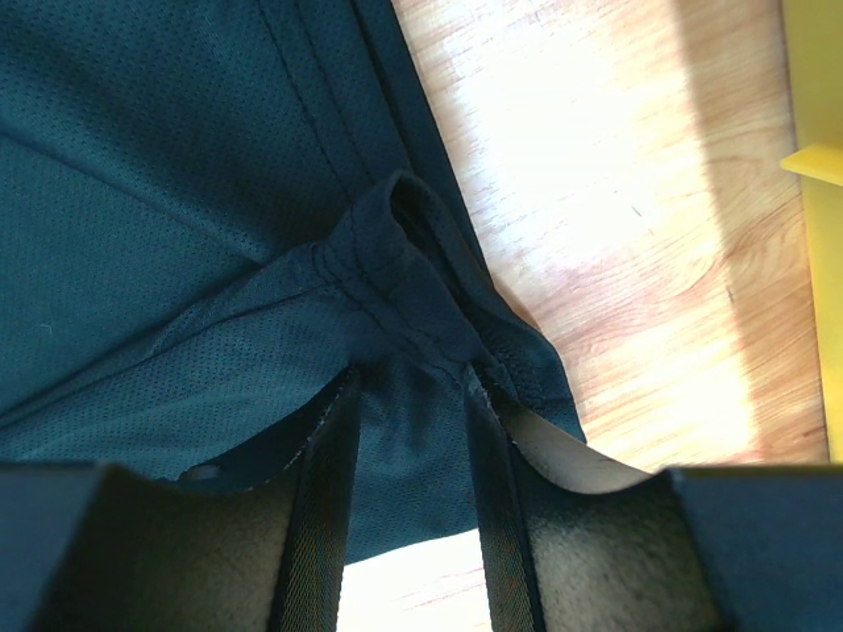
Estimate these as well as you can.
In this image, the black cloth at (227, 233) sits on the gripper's left.
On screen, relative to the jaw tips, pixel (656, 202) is higher.
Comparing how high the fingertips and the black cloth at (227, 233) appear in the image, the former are lower.
